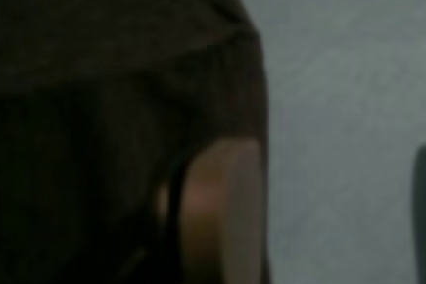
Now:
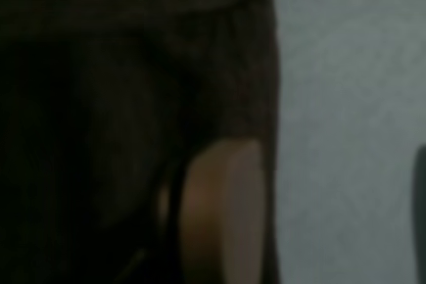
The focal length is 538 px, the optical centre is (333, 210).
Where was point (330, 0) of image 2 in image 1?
[314, 31]
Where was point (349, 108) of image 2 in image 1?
[335, 127]
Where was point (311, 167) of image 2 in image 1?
[302, 184]
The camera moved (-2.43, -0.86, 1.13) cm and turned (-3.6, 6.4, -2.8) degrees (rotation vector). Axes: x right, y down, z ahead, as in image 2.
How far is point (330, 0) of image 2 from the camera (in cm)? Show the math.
Same point in image 1: (314, 31)
Lens distortion: small
Without the rotation = (314, 31) rotated by (3.6, -6.4, 2.8) degrees = (262, -12)
Disparity in x = 262 - 330 = -68 px
Pixels from centre = 262 - 333 = -71 px
Depth = (focal length × move right - pixels from centre × move ahead) / disparity = (538 × (-2.43) - (-71) × 1.13) / (-68) = (-1307.34 - (-80.23)) / (-68) = -1227.11 / (-68) = 18.0 cm
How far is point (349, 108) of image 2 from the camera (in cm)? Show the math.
Same point in image 1: (335, 127)
Lens distortion: small
Without the rotation = (335, 127) rotated by (3.6, -6.4, 2.8) degrees = (279, 90)
Disparity in x = 279 - 349 = -70 px
Pixels from centre = 279 - 333 = -54 px
Depth = (focal length × move right - pixels from centre × move ahead) / disparity = (538 × (-2.43) - (-54) × 1.13) / (-70) = (-1307.34 - (-61.02)) / (-70) = -1246.32 / (-70) = 17.8 cm
